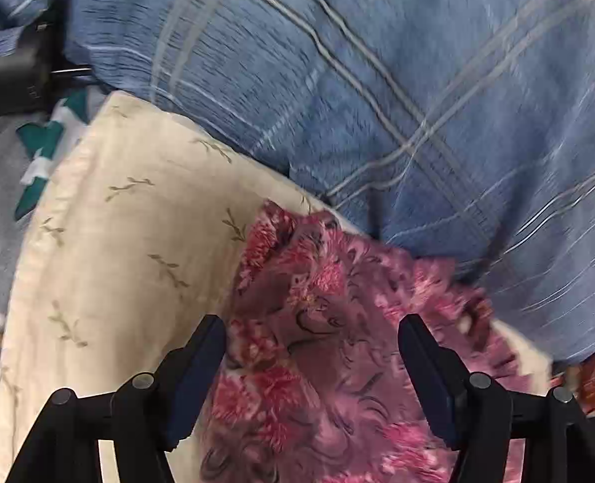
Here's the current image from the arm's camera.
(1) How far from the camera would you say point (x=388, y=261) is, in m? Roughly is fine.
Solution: Maybe 0.22 meters.
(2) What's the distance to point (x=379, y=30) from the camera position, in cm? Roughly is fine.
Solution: I'd estimate 11 centimeters.
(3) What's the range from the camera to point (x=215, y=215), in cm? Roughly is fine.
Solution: Depth: 15 centimeters.
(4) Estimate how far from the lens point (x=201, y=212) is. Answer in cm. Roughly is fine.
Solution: Roughly 15 centimeters from the viewpoint.
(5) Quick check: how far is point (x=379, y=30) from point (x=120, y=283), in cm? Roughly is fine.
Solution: About 16 centimeters, straight-line.
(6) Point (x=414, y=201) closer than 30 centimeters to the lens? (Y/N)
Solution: Y.
